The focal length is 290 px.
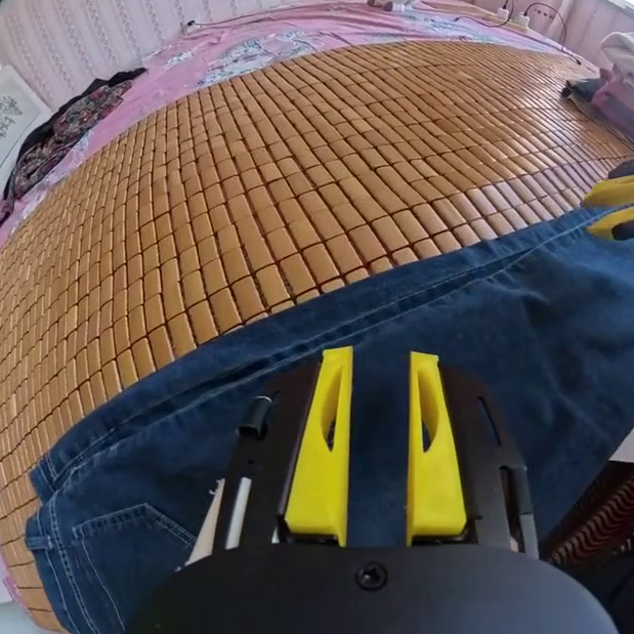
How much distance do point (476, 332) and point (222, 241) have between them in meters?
0.25

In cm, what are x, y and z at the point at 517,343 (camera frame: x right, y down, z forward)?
(14.8, 1.7, 17.8)

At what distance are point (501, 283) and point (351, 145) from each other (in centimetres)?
24.7

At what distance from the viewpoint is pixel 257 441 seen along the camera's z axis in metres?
0.08

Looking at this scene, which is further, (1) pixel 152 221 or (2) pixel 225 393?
(1) pixel 152 221

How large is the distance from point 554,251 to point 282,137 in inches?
13.80

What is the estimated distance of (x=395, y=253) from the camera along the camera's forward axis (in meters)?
0.25

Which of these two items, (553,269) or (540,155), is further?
(540,155)

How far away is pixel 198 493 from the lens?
180 mm

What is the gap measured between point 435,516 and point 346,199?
0.935 ft

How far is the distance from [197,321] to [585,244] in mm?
382

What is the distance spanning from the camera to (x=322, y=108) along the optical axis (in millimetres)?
372

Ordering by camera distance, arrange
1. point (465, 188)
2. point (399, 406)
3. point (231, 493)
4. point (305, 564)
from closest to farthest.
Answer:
point (305, 564)
point (231, 493)
point (399, 406)
point (465, 188)

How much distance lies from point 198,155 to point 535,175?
0.45 metres

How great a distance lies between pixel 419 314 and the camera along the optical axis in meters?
0.21

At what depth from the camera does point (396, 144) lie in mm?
316

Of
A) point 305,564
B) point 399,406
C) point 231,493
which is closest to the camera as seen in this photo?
point 305,564

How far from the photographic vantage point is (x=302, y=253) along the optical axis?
26.0cm

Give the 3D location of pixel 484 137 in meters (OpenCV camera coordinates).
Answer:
(0.216, -0.259, 0.314)

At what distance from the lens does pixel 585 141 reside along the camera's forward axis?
29.8cm

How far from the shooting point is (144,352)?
0.818ft

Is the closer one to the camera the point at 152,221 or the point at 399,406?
the point at 399,406

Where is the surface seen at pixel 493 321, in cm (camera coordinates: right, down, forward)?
(13.2, 0.1, 19.1)
